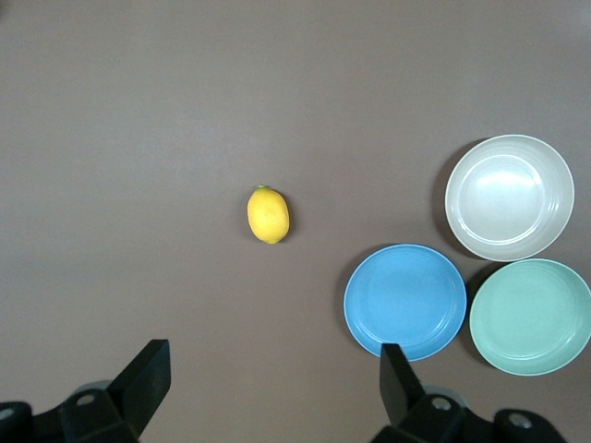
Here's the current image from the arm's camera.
- distance from camera to point x=32, y=355 (inches)? No need to be exact. Tell me briefly.
- The image puts point x=32, y=355 at a depth of 25in.
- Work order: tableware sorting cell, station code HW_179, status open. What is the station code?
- HW_179
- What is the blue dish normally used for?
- It is normally used for serving or holding food.
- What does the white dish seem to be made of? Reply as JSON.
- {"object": "white dish", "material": "plastic"}
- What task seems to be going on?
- Possibly putting fruit on a plate
- How far away does the small oval yellow lemon at x=269, y=215 sit from the point where this was shot (inches)? No need to be exact. Answer in a sentence.
- The camera is separated from the small oval yellow lemon at x=269, y=215 by 21in.
